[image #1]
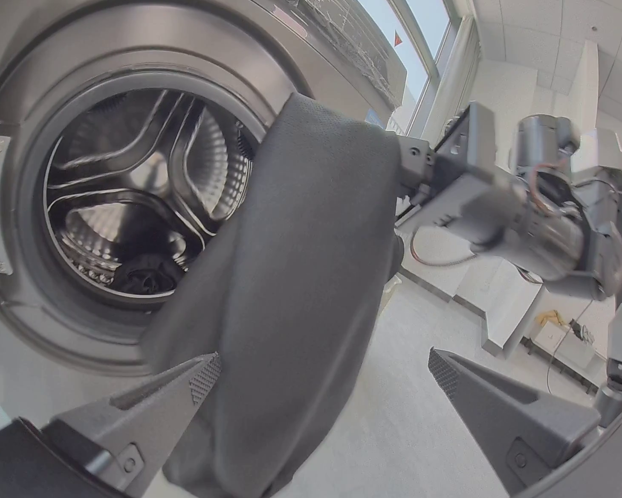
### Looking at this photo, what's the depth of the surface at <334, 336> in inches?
4.7 inches

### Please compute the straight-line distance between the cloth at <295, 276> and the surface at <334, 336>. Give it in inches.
1.6 inches

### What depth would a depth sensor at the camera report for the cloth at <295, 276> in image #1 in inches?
4.5 inches

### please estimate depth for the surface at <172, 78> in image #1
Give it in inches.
5.8 inches

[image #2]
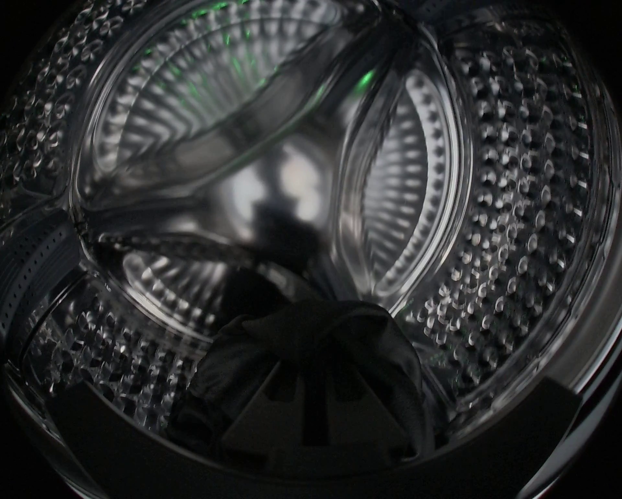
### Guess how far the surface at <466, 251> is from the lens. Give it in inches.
7.4 inches

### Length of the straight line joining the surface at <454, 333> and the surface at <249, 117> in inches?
12.9 inches

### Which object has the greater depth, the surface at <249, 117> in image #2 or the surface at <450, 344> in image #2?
The surface at <450, 344> in image #2

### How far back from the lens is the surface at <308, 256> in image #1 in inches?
4.5 inches

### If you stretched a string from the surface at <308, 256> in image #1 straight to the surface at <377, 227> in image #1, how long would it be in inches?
1.7 inches

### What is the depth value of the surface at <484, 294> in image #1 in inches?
78.8 inches

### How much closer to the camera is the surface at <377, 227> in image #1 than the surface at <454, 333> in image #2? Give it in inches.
2.1 inches

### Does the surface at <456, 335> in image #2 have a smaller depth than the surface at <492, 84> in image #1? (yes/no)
Yes

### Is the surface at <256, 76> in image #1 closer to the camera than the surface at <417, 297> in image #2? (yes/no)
Yes

